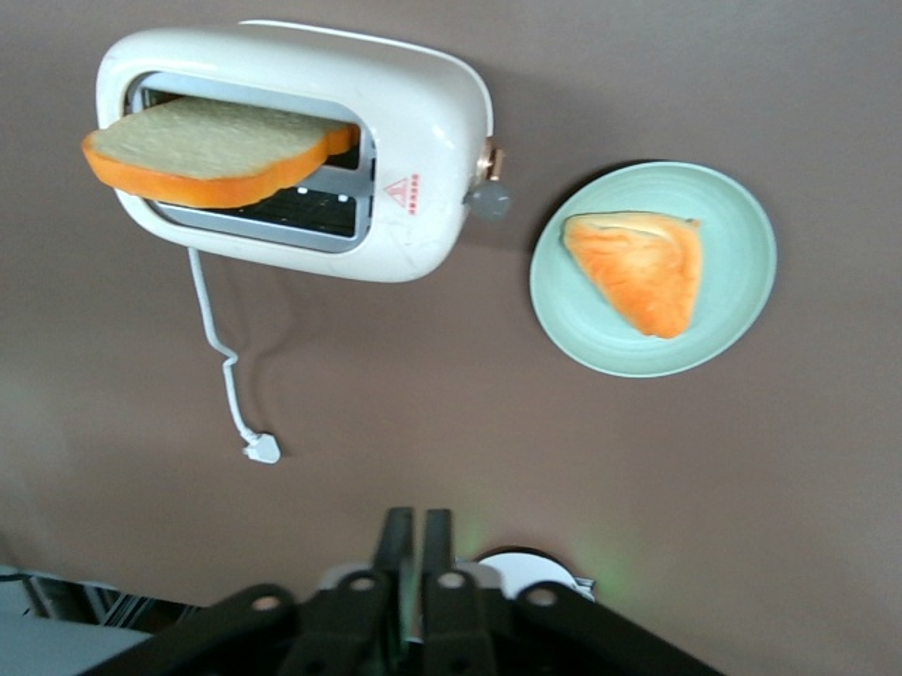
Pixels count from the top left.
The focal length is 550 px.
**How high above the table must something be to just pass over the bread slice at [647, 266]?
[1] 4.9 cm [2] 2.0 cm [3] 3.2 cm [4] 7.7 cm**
[1] 4.9 cm

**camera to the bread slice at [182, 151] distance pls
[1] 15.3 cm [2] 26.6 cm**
[2] 26.6 cm

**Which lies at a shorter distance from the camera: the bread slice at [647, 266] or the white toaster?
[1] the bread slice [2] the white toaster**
[2] the white toaster

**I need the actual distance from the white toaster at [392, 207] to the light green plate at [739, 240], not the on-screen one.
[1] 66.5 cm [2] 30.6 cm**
[2] 30.6 cm

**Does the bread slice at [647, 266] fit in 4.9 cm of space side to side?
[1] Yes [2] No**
[2] No

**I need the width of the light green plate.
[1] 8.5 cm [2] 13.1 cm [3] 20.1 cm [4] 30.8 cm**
[3] 20.1 cm

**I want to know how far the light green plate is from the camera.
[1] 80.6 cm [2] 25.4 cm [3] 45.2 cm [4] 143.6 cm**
[3] 45.2 cm

